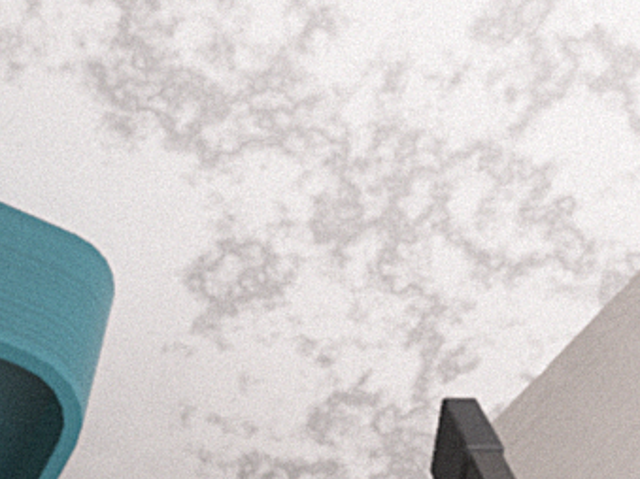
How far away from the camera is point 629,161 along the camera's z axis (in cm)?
25.2

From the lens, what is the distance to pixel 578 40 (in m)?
0.228

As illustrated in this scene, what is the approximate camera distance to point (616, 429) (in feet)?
1.458

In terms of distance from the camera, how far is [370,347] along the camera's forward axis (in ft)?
0.896

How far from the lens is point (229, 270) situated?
24.8 centimetres

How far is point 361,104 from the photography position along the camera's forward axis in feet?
0.743

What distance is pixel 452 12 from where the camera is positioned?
0.712 feet

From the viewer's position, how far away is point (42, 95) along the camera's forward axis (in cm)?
20.7

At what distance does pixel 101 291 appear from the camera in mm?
222
